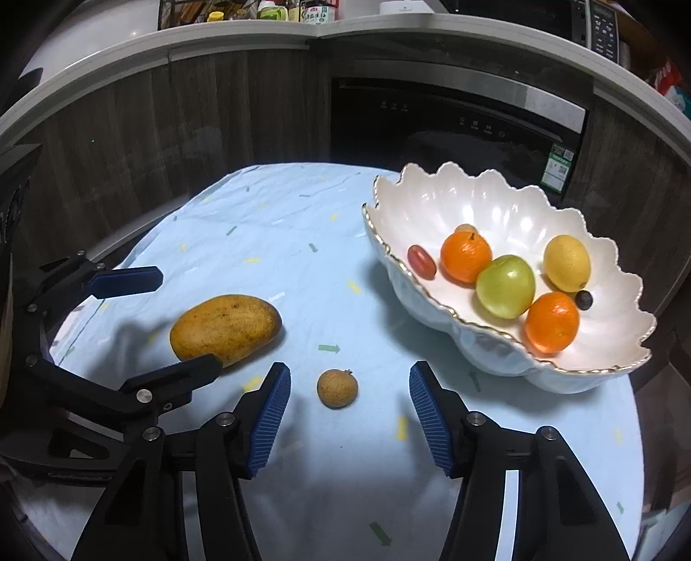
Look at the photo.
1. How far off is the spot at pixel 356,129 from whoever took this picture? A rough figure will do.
About 57cm
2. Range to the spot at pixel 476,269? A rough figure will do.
About 20cm
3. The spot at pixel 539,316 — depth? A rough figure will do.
About 15cm
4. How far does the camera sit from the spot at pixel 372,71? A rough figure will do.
About 44cm
